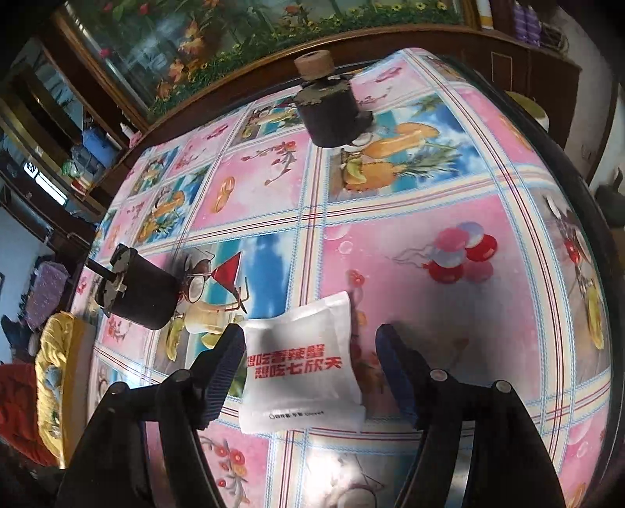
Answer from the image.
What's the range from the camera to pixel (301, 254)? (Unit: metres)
0.171 m or so.
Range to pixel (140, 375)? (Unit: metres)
Looks like 0.174 m.
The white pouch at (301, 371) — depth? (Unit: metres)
The camera is 0.119 m from the white pouch at (301, 371).
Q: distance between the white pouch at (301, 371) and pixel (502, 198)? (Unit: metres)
I'd say 0.164 m.
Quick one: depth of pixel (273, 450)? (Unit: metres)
Maybe 0.113 m.
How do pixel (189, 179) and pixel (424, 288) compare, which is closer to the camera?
It looks like pixel (424, 288) is nearer.
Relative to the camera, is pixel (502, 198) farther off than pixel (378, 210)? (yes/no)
no
